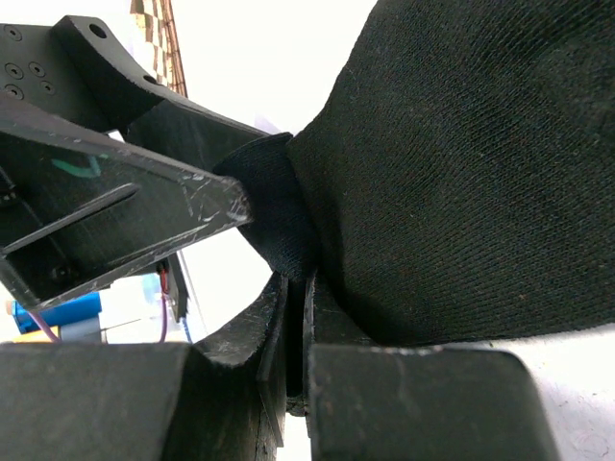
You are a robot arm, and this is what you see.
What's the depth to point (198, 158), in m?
roughly 0.167 m
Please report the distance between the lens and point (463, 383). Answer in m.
roughly 0.031 m
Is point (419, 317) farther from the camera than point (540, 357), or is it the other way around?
point (419, 317)
